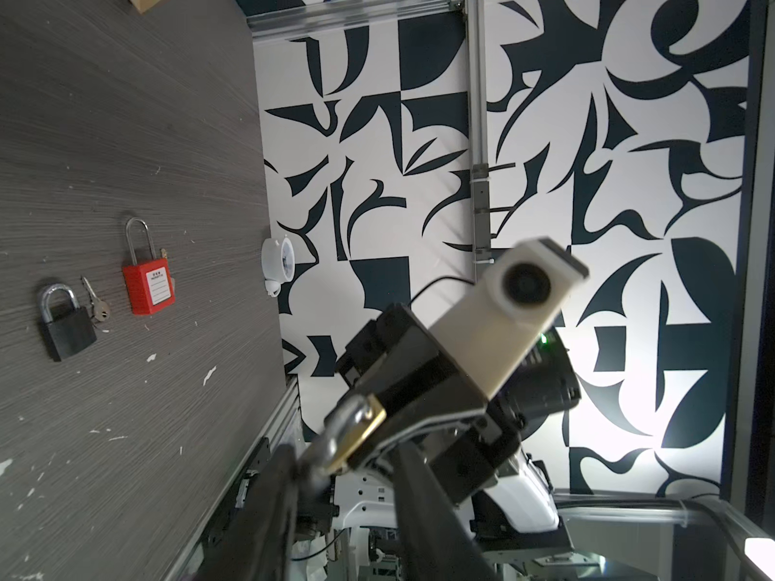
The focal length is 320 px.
### Relative to the gripper's fingertips, which is farther away, the red padlock @ (x=148, y=275) or the black padlock @ (x=70, y=331)?
The red padlock.

### which way to slide the small key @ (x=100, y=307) so it lines up with the gripper, left or right in the photo?
Right.

### Will moving the gripper forward by 0.4m overshoot the small key at the fingertips? Write 1 for yes and 0 for no.
1

